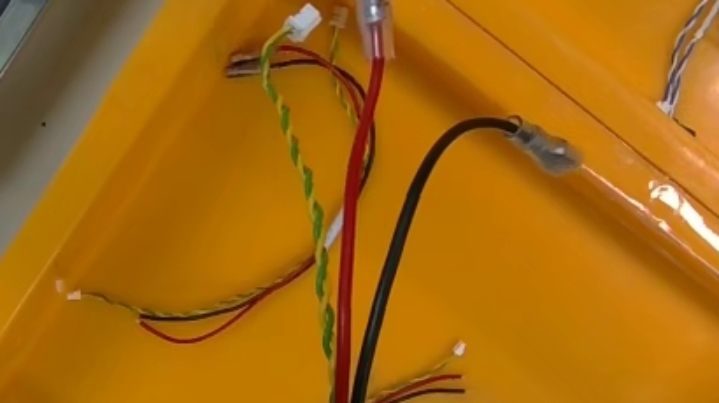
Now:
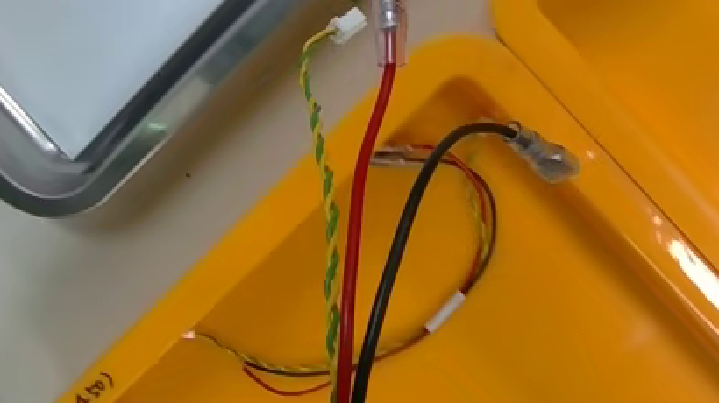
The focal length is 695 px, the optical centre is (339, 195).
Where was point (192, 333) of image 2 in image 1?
[77, 294]
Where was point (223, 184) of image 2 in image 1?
[82, 127]
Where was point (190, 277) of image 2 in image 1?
[34, 213]
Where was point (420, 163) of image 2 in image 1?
[282, 69]
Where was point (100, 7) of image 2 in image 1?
out of view
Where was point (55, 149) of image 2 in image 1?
out of view
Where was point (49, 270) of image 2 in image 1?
out of view
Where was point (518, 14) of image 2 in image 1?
out of view
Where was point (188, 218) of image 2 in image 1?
[52, 169]
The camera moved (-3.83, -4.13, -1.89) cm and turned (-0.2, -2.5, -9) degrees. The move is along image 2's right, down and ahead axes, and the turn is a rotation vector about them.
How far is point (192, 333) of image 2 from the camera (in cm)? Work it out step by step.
Match in image 1: (77, 294)
Lens distortion: small
Without the rotation = (77, 294) rotated by (0.2, 2.5, 9) degrees = (99, 251)
Shift in x = 99 - 192 = -93 px
Pixels from centre = 99 - 339 = -240 px
Depth = (focal length * move right - pixels from centre * move ahead) / shift = (695 * (-3.83) - (-240) * (-1.89)) / (-93) = (-2661.85 - 453.6) / (-93) = -3115.45 / (-93) = 33.5 cm
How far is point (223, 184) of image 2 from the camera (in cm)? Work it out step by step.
Match in image 1: (82, 127)
Lens distortion: small
Without the rotation = (82, 127) rotated by (0.2, 2.5, 9) degrees = (129, 89)
Shift in y = 89 - 184 = -95 px
Pixels from centre = 89 - 195 = -106 px
Depth = (focal length * move down - pixels from centre * move ahead) / shift = (695 * (-4.13) - (-106) * (-1.89)) / (-95) = (-2870.35 - 200.34) / (-95) = -3070.69 / (-95) = 32.3 cm
